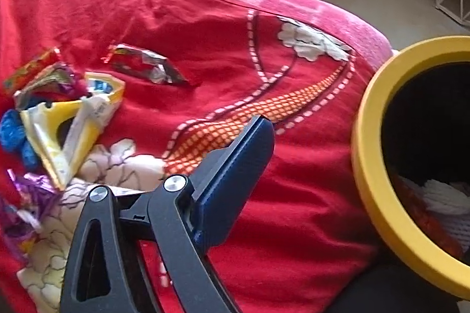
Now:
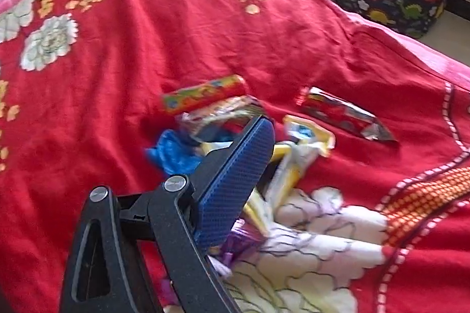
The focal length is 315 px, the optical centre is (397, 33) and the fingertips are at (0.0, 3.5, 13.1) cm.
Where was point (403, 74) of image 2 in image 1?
[202, 10]
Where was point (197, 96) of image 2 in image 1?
[24, 73]
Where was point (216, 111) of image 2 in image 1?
[34, 82]
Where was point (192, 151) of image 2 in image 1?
[21, 122]
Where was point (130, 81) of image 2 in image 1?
out of view
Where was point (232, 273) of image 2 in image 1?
[43, 229]
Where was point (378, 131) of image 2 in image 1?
[163, 73]
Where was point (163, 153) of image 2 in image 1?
[2, 130]
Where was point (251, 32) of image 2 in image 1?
[80, 6]
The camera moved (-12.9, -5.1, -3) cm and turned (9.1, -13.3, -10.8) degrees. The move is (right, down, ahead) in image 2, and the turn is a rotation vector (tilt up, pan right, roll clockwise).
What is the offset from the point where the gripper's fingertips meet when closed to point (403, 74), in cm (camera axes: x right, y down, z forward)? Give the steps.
In image 1: (202, 10)
Lens distortion: too large to triangulate
Depth by eye ≈ 33.7 cm
Right of the camera = (x - centre x) × depth / focal length = (403 - 397) × 33.7 / 315 = 0.6 cm
Down from the camera = (y - centre y) × depth / focal length = (74 - 33) × 33.7 / 315 = 4.4 cm
Offset = (right, down, depth) - fingertips = (0.6, 4.4, 33.7) - (0.0, 3.5, 13.1) = (0.6, 0.9, 20.6) cm
Would closing now pinch that exact spot? no
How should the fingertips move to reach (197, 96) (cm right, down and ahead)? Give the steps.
In image 1: (24, 73)
Lens distortion: too large to triangulate
Depth by eye ≈ 21.3 cm
Right of the camera ≈ -16.2 cm
Down from the camera ≈ 5.1 cm
Offset = (right, down, depth) - fingertips = (-16.2, 5.1, 21.3) - (0.0, 3.5, 13.1) = (-16.2, 1.6, 8.2) cm
Would closing now pinch that exact spot? no
